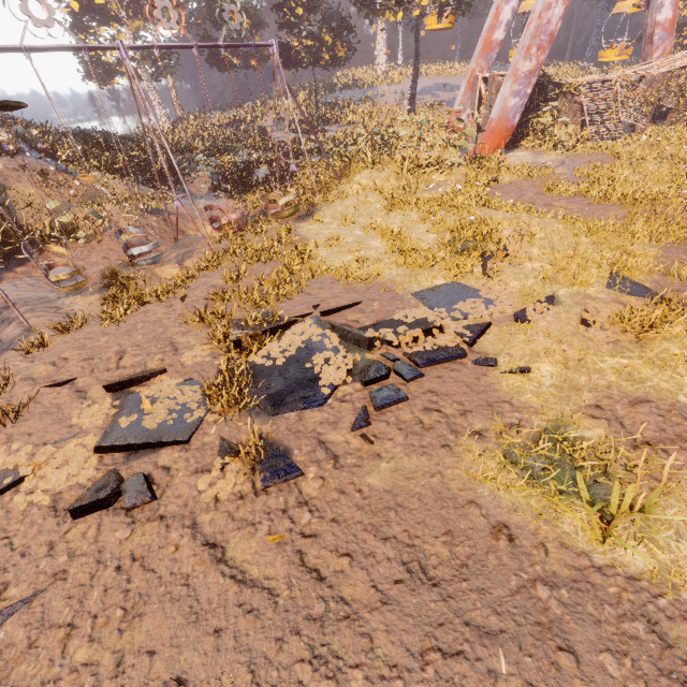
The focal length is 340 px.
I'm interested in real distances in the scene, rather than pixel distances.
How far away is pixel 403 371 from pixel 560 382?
9.15 feet

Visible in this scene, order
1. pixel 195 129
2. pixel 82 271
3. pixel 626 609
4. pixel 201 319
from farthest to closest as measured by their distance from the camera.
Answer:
1. pixel 195 129
2. pixel 82 271
3. pixel 201 319
4. pixel 626 609

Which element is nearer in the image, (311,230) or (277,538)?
(277,538)

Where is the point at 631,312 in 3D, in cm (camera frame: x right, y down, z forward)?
(613, -65, 730)

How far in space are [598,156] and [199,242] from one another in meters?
20.7

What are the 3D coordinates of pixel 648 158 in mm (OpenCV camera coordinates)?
(15531, -9417, 17469)

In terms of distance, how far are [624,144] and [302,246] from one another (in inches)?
813

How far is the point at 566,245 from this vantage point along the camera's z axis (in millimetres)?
9680

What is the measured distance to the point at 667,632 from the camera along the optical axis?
3328 millimetres

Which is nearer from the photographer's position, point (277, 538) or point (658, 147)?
point (277, 538)

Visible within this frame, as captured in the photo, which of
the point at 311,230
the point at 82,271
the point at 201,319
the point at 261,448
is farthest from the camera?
the point at 311,230

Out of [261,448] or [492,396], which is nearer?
[261,448]

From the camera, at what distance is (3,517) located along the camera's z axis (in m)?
5.14

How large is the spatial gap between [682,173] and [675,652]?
64.2ft

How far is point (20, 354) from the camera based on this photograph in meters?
8.64

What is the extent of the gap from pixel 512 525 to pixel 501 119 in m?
21.7

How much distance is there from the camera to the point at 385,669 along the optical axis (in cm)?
322

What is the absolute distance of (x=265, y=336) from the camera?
7918 millimetres

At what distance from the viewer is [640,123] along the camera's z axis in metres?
21.5

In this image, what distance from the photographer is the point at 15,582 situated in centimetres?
441

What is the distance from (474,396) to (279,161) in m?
24.1

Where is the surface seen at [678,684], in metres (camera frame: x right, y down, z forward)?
(2.94, 2.99, 3.02)

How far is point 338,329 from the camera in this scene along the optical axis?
319 inches
